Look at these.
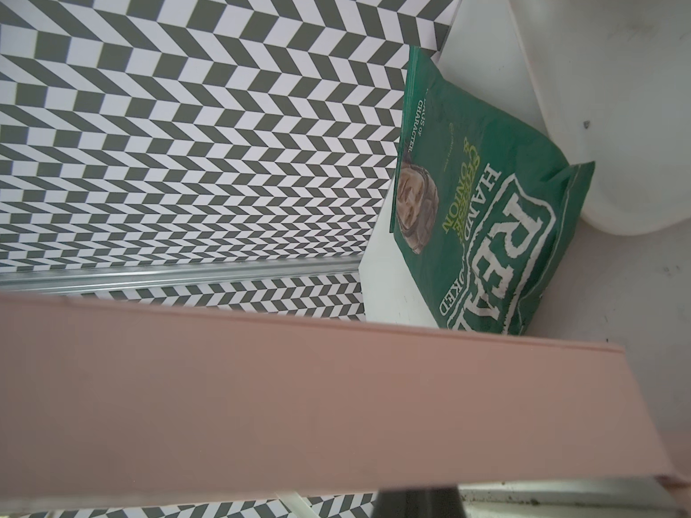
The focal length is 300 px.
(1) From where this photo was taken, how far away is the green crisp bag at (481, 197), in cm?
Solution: 18.9 cm.
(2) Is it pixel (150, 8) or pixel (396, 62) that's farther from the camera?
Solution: My answer is pixel (396, 62).
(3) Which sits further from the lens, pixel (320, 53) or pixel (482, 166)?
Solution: Pixel (320, 53) is further.
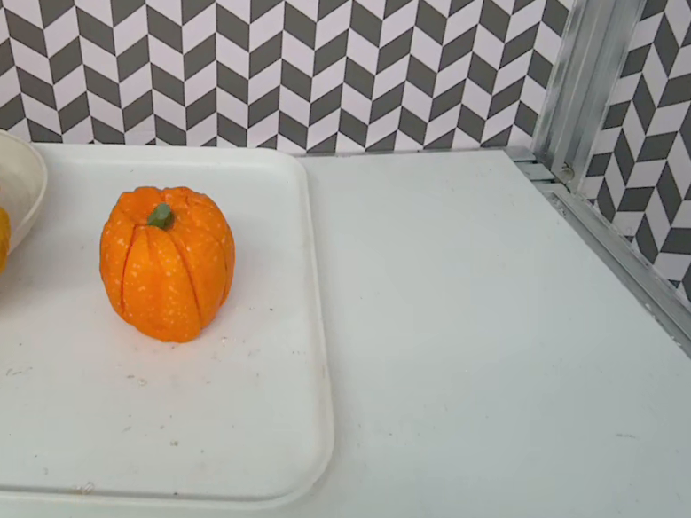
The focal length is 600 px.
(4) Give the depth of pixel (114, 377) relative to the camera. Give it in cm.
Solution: The camera is 26.9 cm from pixel (114, 377).
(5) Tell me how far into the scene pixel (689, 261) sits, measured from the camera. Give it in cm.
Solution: Roughly 45.1 cm.
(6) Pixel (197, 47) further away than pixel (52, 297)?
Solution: yes
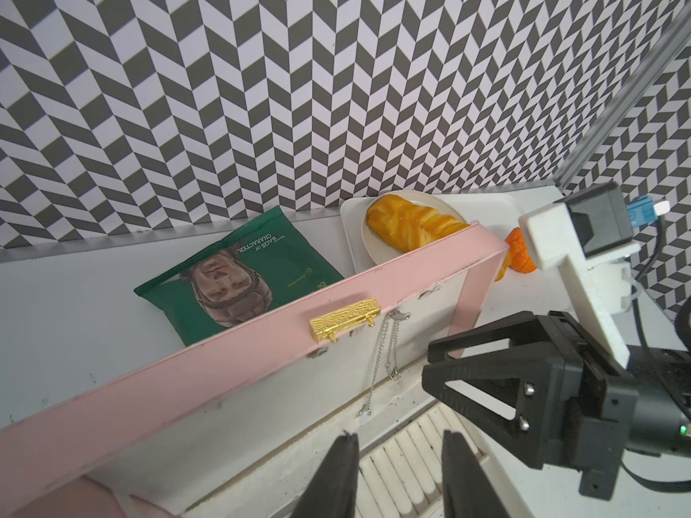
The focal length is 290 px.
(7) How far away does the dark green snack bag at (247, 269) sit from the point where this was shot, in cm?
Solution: Its depth is about 41.1 cm.
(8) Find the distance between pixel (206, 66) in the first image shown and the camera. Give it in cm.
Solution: About 31.0 cm.
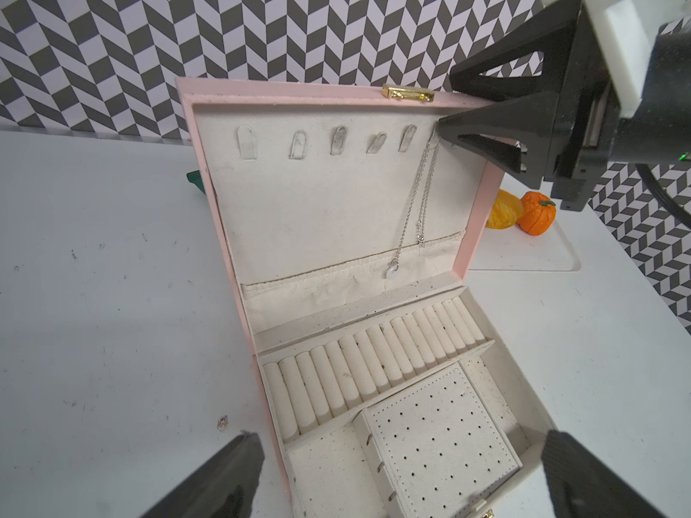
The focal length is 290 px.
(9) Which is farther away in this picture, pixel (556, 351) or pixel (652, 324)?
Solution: I'd go with pixel (652, 324).
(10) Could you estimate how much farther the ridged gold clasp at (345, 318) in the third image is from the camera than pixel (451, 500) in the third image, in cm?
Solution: Something like 7.3 cm.
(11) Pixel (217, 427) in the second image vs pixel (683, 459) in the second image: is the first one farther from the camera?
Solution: no
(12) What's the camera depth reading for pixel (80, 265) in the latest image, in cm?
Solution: Close to 33.7 cm.
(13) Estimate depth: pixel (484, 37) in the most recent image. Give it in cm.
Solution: Around 45.8 cm.
